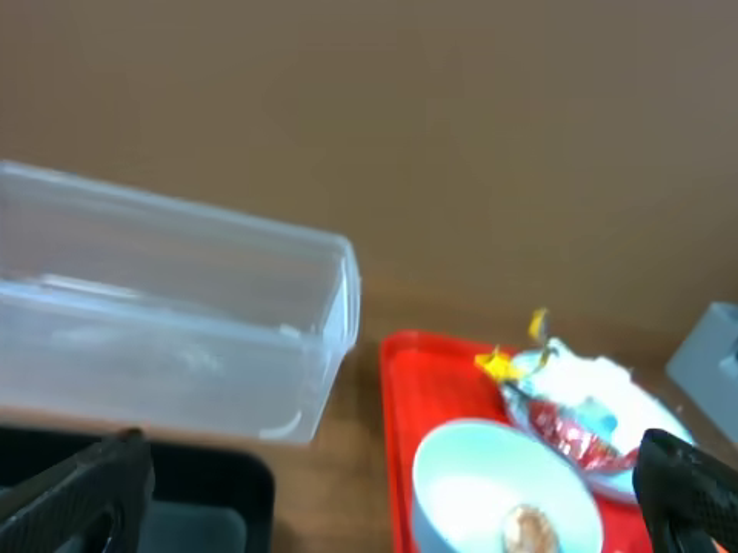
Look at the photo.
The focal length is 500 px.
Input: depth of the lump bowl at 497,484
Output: 360 mm
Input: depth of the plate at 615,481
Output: 371 mm
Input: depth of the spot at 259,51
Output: 531 mm
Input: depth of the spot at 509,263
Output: 660 mm
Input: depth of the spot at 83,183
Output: 436 mm
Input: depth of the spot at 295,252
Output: 465 mm
